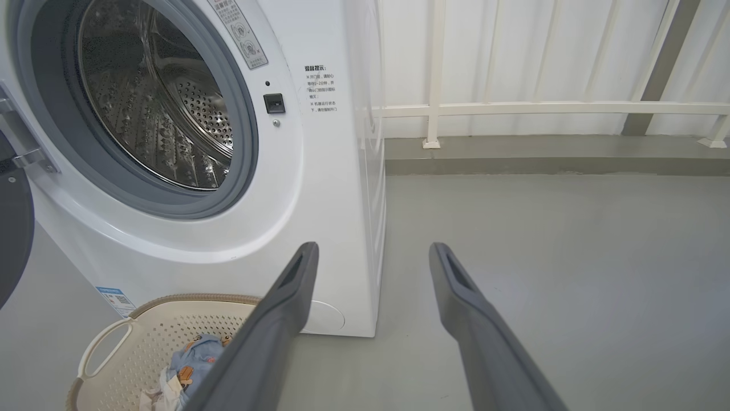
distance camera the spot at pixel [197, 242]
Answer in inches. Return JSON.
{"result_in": 18.1}
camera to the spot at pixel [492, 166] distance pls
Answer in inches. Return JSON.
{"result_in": 42.1}
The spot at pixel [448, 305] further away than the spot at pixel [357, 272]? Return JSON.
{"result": false}
